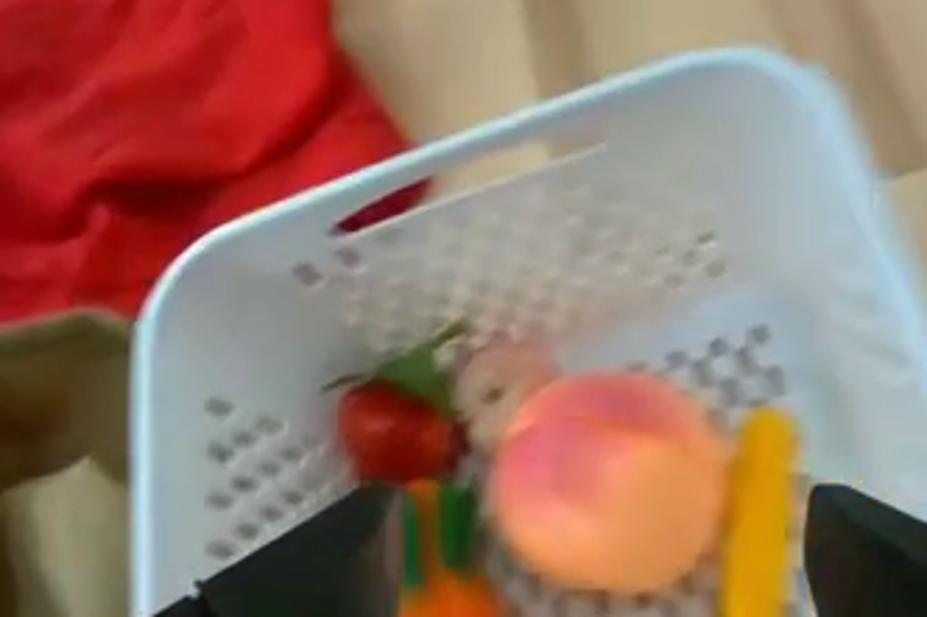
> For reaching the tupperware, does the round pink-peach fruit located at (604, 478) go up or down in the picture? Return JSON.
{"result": "up"}
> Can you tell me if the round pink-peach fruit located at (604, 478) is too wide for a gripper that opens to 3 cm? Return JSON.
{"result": true}
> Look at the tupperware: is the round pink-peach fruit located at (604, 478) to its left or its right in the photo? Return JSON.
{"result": "right"}
